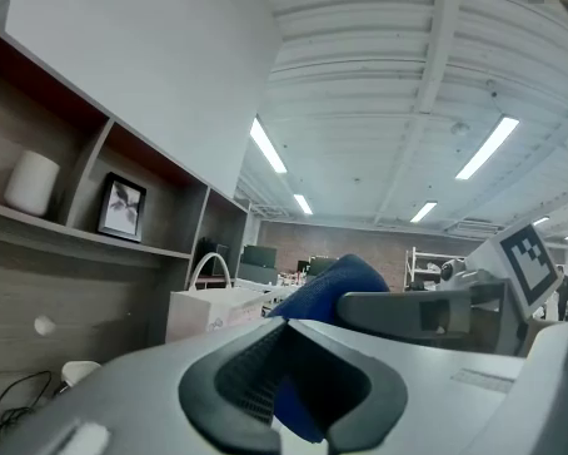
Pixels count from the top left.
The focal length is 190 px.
Input: From the camera, how far is pixel <438, 163>?
Output: Approx. 8.2 ft.
Input: From this vantage point, how far off is pixel <148, 172>?
Output: Approx. 1.5 ft.
Input: How do pixel <390, 167> and pixel <307, 93> compare, which is closer to the camera?
Output: Pixel <307, 93>.
Input: what depth is pixel <409, 241> at
Output: Approx. 16.0 ft.
Input: Now determine: pixel <297, 250> or pixel <290, 97>, which is farther from the camera?
Output: Pixel <297, 250>.
